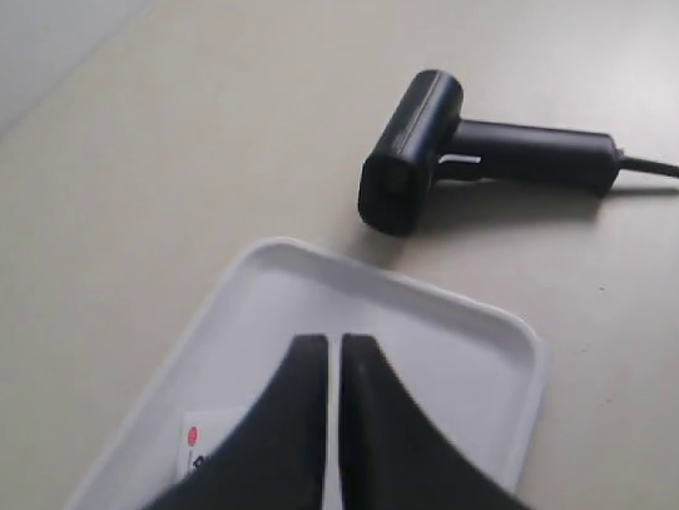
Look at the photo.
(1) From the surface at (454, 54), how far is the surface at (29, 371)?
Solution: Approximately 0.390m.
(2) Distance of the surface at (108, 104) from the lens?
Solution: About 0.511m.
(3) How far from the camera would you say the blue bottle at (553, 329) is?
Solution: This image doesn't seem to have a blue bottle in it.
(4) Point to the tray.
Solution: (524, 348)
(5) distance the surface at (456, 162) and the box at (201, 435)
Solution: Roughly 0.223m.
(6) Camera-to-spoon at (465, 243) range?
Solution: I don't see the spoon anywhere in the frame.
